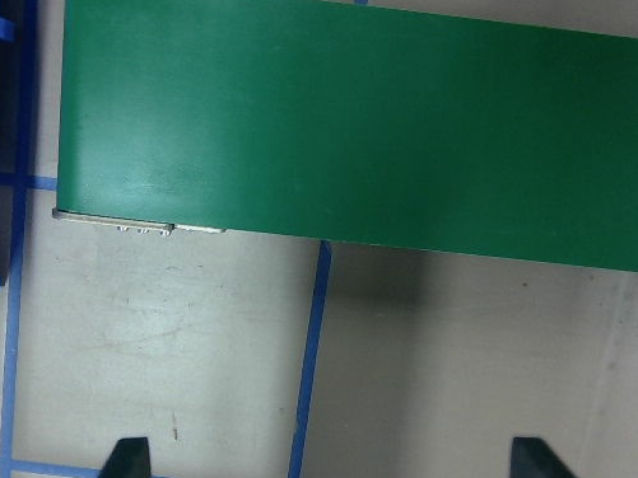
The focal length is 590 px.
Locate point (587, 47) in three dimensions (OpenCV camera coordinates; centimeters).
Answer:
(17.0, -12.2, 38.2)

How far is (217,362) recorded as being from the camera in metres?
0.474

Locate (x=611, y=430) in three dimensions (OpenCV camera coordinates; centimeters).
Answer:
(24.3, 15.9, 50.2)

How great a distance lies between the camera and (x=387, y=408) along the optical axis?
0.488 meters

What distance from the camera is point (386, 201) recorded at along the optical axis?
38.9cm

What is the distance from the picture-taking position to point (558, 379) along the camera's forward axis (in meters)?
0.492

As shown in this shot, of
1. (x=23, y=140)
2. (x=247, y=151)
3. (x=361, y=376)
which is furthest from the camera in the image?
(x=361, y=376)

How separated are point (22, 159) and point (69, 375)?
0.176m

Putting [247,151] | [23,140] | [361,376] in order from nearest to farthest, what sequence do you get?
[247,151] → [23,140] → [361,376]

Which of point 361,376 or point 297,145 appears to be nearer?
point 297,145

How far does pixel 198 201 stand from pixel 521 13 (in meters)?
0.274

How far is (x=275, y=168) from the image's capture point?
0.382m

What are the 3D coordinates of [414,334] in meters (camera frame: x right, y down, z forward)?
(0.076, 0.077, 0.479)

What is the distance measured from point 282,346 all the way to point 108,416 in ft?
0.505

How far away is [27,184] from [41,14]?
0.414 ft

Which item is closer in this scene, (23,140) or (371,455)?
(23,140)

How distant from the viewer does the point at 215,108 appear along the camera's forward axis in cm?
37.4

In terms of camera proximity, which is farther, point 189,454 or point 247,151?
point 189,454

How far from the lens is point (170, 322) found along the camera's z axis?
46.6 centimetres

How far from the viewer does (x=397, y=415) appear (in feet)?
1.605

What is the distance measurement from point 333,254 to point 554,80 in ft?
0.645

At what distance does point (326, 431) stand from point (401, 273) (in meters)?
0.145

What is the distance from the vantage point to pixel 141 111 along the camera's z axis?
0.371m
